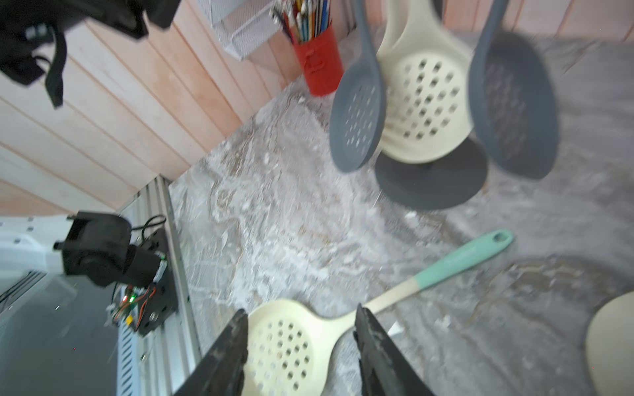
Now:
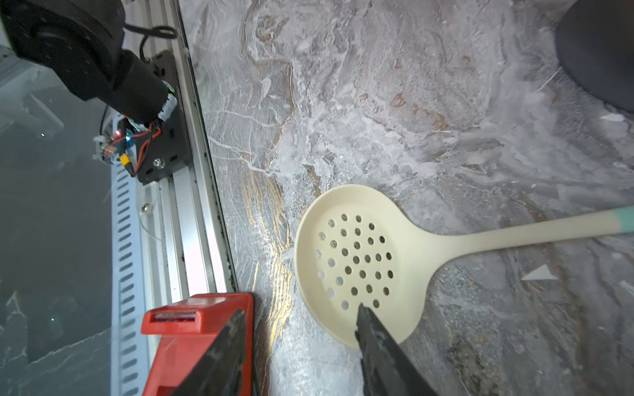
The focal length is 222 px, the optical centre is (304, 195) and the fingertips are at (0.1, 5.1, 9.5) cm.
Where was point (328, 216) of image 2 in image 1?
[258, 328]
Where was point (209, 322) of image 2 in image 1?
out of view
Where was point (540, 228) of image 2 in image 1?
[387, 295]
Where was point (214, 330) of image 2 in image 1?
out of view
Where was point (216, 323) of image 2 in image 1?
out of view
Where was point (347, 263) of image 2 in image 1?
[272, 359]
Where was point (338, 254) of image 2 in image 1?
[266, 355]
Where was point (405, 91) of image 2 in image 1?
[305, 223]
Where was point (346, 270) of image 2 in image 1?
[272, 365]
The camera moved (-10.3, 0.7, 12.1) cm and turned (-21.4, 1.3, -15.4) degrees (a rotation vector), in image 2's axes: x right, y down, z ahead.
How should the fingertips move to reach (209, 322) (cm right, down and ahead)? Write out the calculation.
In image 1: out of view, so can't triangulate
Depth by eye ≈ 14.6 cm
Right of the camera ≈ -6.2 cm
Down from the camera ≈ 7.9 cm
From the fingertips = (right, down, depth) - fingertips = (-6.2, 7.9, 14.6) - (0.1, 5.1, 9.5) = (-6.3, 2.8, 5.1) cm
Between the fingers? no
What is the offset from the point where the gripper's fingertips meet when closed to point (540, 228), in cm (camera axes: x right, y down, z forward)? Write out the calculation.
In image 1: (387, 295)
Lens distortion: small
Without the rotation = (387, 295) rotated by (21.4, -1.3, 15.4) degrees = (357, 222)
Shift in x = 357 - 540 = -183 px
Pixels from centre = 357 - 304 = 53 px
Depth = (focal length · move right - pixels from centre · move ahead) / shift = (222 · (-10.3) - 53 · 12.1) / (-183) = (-2286.6 - 641.3) / (-183) = -2927.9 / (-183) = 16.0 cm
Right of the camera ≈ 17.1 cm
Down from the camera ≈ 2.2 cm
From the fingertips = (right, down, depth) - fingertips = (17.1, 2.2, 16.0) - (0.1, 5.1, 9.5) = (17.0, -2.9, 6.5) cm
Between the fingers? no
